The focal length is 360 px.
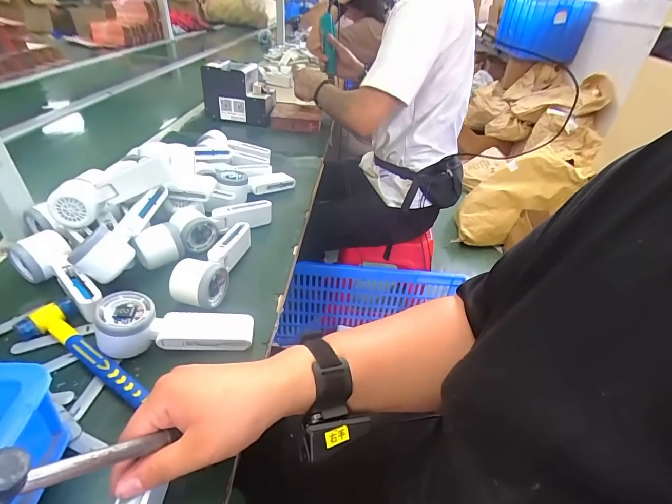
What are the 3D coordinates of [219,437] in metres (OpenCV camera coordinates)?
(-0.089, 0.142, 0.274)

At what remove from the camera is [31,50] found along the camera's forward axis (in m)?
1.28

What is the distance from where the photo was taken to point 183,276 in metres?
0.46

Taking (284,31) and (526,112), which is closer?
(284,31)

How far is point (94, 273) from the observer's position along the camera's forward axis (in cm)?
44.8

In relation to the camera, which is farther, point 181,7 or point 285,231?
point 181,7

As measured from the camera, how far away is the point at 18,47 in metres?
1.25

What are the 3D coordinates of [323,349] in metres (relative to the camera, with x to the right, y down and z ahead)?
(-0.012, 0.093, 0.338)

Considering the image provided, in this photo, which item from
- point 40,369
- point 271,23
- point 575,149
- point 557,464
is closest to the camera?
point 557,464

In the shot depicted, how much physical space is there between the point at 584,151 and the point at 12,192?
252.1 cm

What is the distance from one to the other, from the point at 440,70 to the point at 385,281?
0.60m

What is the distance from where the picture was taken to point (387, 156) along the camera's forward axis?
1.02m

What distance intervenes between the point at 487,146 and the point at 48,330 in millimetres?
2732

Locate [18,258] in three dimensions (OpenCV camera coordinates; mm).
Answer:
(-413, 8, 464)

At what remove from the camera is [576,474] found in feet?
0.63

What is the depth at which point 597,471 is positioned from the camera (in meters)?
0.18

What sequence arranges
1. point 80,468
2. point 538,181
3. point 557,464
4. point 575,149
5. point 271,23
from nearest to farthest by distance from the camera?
1. point 557,464
2. point 80,468
3. point 538,181
4. point 575,149
5. point 271,23

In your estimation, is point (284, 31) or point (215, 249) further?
point (284, 31)

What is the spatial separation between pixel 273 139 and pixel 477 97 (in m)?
1.98

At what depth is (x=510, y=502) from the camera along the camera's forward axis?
0.22m

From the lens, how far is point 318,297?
1173mm

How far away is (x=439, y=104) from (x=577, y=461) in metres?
0.86

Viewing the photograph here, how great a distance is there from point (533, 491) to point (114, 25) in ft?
7.24
